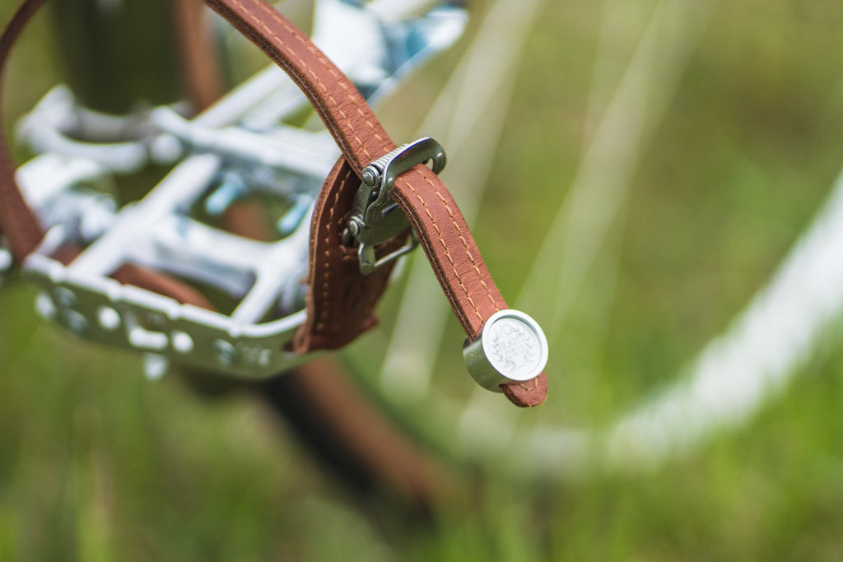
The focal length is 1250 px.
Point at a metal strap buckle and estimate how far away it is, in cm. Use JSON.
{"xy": [380, 204], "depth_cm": 30.4}
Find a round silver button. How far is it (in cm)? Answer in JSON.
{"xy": [506, 350], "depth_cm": 28.6}
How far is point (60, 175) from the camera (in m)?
0.408
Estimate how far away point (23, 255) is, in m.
0.379
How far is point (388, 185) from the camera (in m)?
0.296
